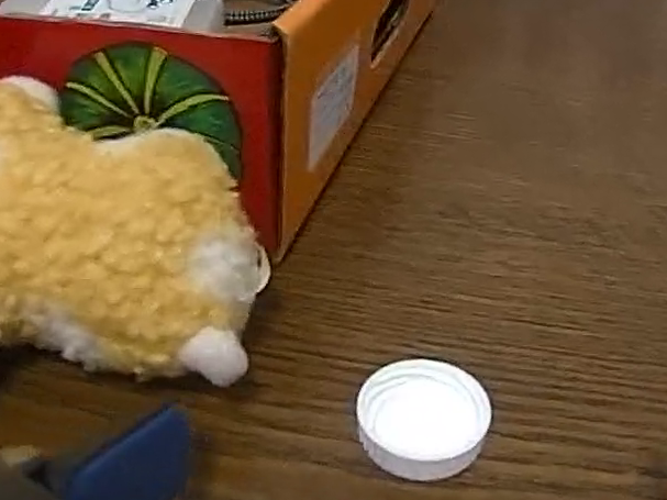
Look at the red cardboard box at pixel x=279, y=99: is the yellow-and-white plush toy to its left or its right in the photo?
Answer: left
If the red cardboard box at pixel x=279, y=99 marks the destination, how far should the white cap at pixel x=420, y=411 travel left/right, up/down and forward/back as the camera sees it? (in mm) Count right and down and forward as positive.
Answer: [-36, -73, 20]
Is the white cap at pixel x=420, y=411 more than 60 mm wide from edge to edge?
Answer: no
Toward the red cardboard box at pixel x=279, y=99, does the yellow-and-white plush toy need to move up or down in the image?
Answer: up
